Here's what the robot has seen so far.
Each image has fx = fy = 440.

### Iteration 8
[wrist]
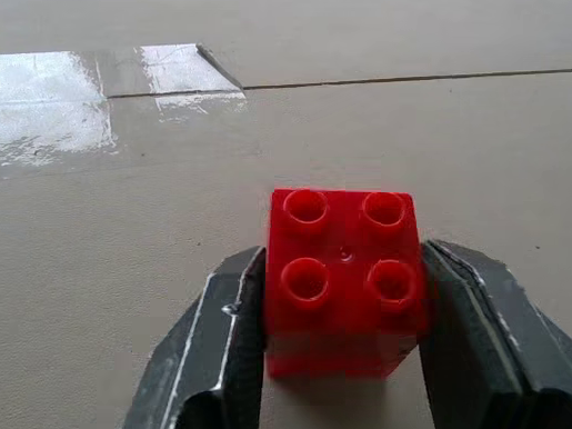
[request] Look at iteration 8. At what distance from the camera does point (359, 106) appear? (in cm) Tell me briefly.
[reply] Estimated at 16.1 cm.
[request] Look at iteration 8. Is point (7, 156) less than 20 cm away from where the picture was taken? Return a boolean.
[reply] true

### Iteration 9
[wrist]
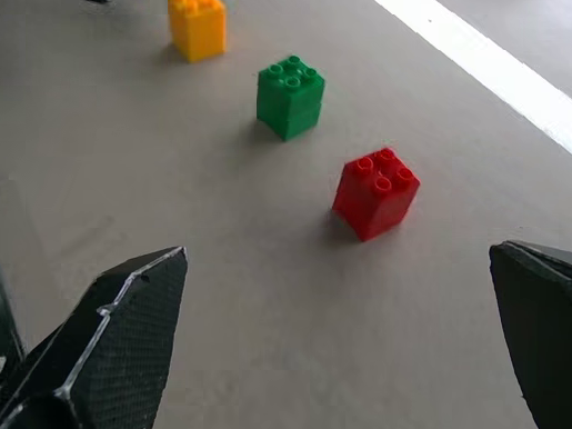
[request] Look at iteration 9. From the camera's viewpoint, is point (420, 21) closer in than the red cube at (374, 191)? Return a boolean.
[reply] false
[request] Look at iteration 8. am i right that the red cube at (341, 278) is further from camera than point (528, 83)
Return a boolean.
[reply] false
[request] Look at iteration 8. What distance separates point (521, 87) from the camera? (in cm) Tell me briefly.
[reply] That's 17.1 cm.
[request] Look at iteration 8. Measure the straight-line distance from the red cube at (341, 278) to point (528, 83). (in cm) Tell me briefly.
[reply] It's about 14.2 cm.
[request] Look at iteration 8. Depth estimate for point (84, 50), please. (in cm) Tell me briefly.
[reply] Approximately 17.3 cm.
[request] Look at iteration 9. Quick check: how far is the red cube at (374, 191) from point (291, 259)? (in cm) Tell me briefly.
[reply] I get 5.6 cm.
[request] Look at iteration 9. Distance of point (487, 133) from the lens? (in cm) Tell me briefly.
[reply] 30.8 cm from the camera.
